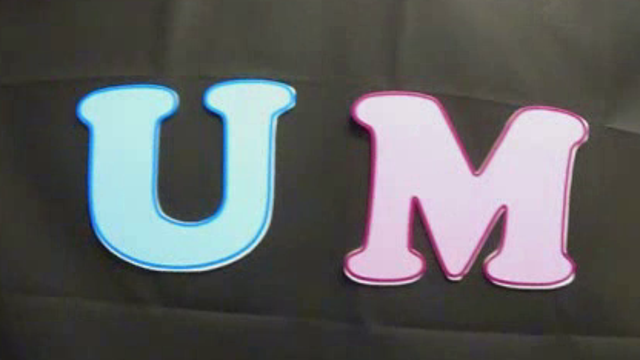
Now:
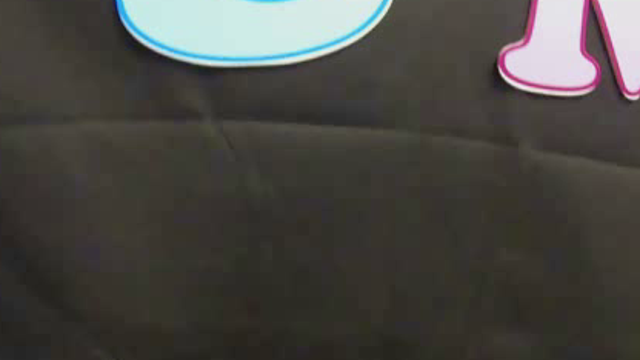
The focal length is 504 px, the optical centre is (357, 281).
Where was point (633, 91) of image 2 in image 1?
[455, 274]
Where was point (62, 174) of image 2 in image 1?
[59, 329]
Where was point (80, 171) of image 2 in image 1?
[71, 329]
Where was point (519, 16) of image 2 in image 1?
[360, 225]
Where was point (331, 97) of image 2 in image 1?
[234, 291]
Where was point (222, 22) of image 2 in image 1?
[159, 239]
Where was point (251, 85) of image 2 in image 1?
[180, 283]
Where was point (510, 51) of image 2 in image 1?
[352, 256]
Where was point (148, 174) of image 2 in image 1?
[116, 336]
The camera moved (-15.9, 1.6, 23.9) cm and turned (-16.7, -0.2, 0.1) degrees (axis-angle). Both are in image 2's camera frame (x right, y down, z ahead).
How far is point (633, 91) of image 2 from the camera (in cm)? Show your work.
Match in image 1: (455, 274)
Lens distortion: too large to triangulate
Depth by eye ≈ 47.0 cm
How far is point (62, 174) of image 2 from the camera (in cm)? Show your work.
Match in image 1: (59, 329)
Lens distortion: too large to triangulate
Depth by eye ≈ 48.2 cm
